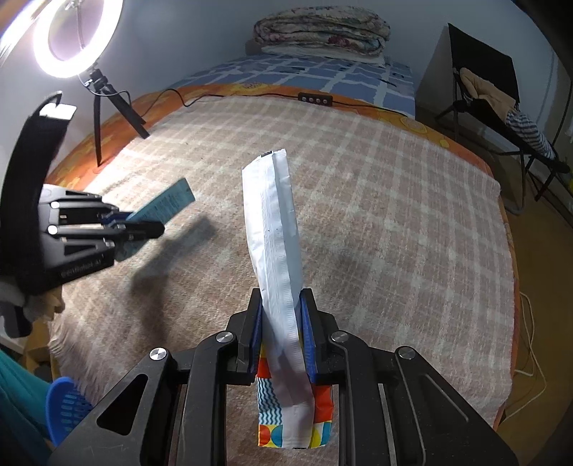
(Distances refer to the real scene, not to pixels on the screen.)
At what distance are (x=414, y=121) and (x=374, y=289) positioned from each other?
0.405 metres

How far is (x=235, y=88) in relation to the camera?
1.510ft

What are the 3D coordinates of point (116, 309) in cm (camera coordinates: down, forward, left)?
(6.7, 15.8, 15.6)

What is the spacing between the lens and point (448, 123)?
0.906 metres

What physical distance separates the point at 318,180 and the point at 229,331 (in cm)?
19.2

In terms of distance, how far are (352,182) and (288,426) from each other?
230 mm

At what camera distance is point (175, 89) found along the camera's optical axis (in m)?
0.556

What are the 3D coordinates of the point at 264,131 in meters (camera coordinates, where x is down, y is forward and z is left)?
(-0.158, 0.297, 0.025)

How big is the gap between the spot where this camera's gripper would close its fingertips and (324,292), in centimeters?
4.8

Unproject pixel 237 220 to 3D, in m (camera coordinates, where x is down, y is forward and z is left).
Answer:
(-0.017, 0.206, 0.042)

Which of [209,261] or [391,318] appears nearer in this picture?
[391,318]

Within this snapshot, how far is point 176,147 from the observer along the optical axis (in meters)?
0.293

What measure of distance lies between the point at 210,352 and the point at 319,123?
33.5 cm

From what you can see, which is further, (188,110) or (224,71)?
(224,71)

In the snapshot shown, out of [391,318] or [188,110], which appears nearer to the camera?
[391,318]

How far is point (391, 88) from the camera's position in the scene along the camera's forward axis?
1.705 feet

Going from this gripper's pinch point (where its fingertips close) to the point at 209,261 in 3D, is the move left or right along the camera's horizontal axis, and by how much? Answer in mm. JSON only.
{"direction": "left", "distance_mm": 63}

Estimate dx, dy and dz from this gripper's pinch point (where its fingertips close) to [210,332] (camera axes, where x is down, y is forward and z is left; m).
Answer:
(0.034, 0.020, 0.055)

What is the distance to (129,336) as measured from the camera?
0.476 ft

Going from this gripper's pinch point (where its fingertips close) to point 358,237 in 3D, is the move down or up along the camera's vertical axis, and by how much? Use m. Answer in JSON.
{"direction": "up", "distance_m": 0.037}

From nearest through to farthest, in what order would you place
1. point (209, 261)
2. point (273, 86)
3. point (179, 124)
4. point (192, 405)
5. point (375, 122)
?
point (192, 405)
point (209, 261)
point (375, 122)
point (179, 124)
point (273, 86)

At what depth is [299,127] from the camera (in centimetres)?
30.0

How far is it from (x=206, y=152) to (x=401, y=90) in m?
0.661

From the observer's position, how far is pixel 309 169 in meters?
0.243

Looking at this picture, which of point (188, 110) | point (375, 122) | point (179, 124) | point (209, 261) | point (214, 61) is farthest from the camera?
point (214, 61)

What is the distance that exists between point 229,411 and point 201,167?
26.2 centimetres

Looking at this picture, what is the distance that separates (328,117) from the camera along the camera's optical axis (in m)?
0.316
